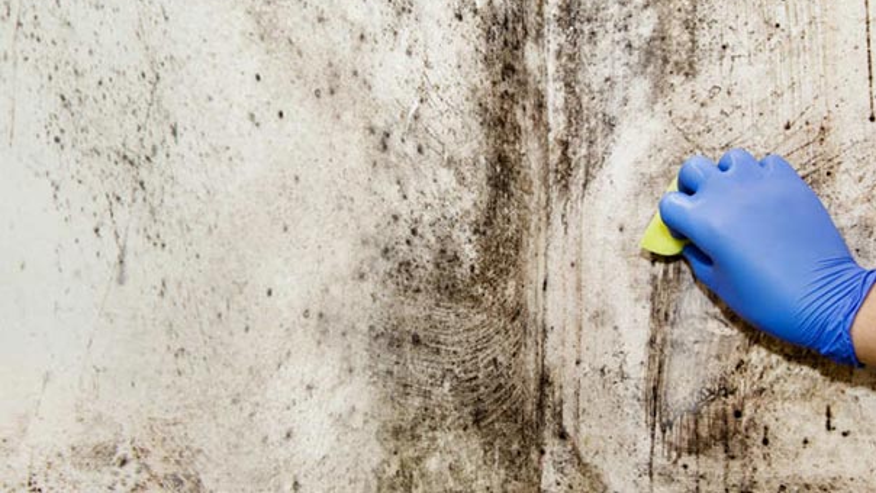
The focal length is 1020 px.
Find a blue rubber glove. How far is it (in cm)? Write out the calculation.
Pixel: (770, 251)
Edges: (686, 161), (857, 364)
Apparent size = sqrt((857 - 686)^2 + (364 - 161)^2) = 265 px
Real size ≈ 17.4 cm
Depth = focal length * real size / apparent size = 1020 * 17.4 / 265 = 67.0 cm
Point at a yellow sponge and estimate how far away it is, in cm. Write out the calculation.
Pixel: (662, 234)
Edges: (659, 254), (675, 177)
Apparent size = sqrt((675 - 659)^2 + (254 - 177)^2) = 79 px
Real size ≈ 5.4 cm
Depth = focal length * real size / apparent size = 1020 * 5.4 / 79 = 69.7 cm
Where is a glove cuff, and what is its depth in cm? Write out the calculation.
Pixel: (847, 318)
Edges: (836, 361), (869, 270)
Apparent size = sqrt((869 - 836)^2 + (361 - 270)^2) = 97 px
Real size ≈ 6.2 cm
Depth = focal length * real size / apparent size = 1020 * 6.2 / 97 = 65.2 cm
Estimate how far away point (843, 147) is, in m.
0.681
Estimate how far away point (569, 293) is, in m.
0.747
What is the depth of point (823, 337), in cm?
65.4
